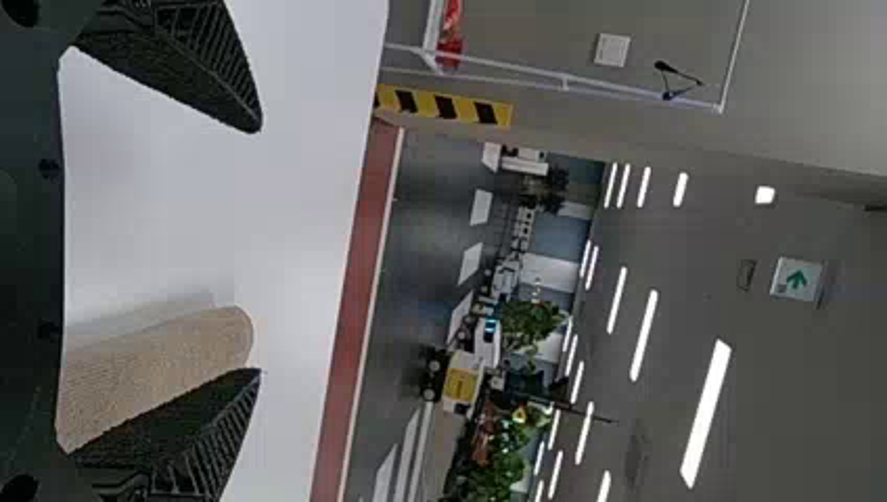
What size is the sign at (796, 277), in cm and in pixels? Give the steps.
Real span ≈ 21.8 cm
Endpoints: (793, 297), (799, 260)
Span in pixels = sqrt((799 - 793)^2 + (297 - 260)^2) = 37 px
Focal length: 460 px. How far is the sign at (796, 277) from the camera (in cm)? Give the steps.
Distance from the camera = focal length * real span / span in pixels = 460 * 21.8 / 37 = 271.0 cm
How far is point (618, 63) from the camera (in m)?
1.881
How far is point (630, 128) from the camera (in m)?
1.897
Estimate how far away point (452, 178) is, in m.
4.978
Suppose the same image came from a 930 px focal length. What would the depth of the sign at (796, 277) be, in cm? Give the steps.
Distance from the camera = focal length * real span / span in pixels = 930 * 21.8 / 37 = 547.9 cm
